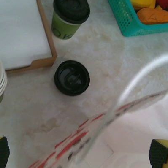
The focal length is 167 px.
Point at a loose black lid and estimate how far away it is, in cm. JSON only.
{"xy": [71, 77], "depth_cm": 43.0}
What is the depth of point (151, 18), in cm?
51.3
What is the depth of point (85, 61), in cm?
48.3
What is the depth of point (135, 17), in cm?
45.3
